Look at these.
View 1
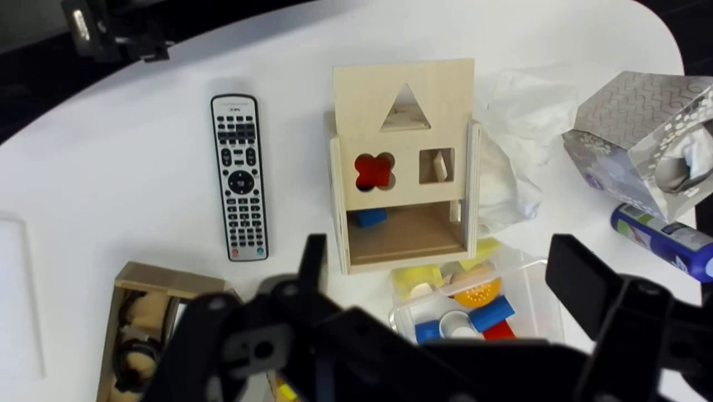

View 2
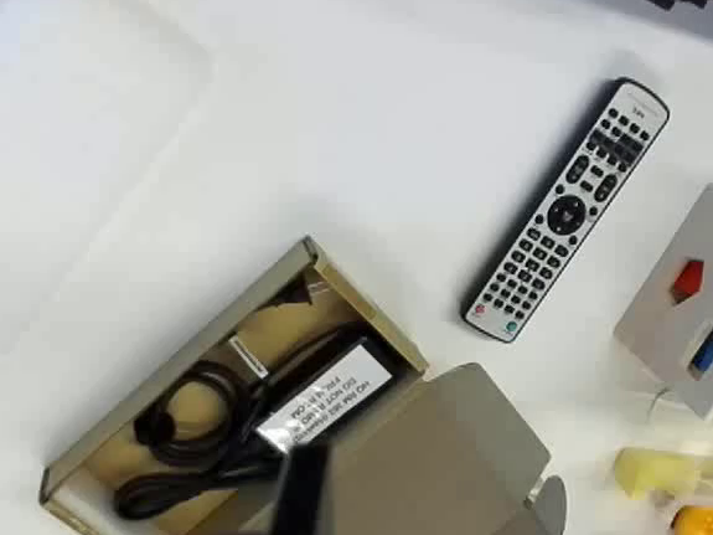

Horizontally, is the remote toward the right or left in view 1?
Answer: Left.
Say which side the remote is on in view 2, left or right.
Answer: Right.
